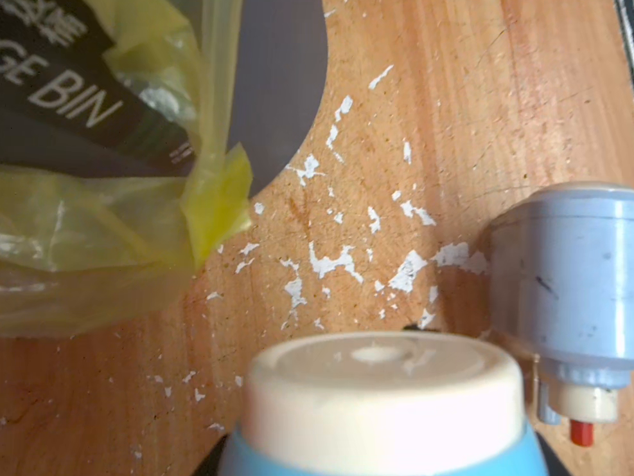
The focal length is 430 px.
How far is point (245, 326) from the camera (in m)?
0.237
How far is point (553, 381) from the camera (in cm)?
17.1
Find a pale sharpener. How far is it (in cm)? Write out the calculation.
Pixel: (582, 284)
Opposite edges: (575, 182), (582, 446)
Apparent span = sqrt((582 - 575)^2 + (446 - 182)^2) = 264 px
True span: about 9.6 cm
Depth = focal length * true span / apparent span = 430 * 9.6 / 264 = 15.6 cm
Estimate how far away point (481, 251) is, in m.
0.241
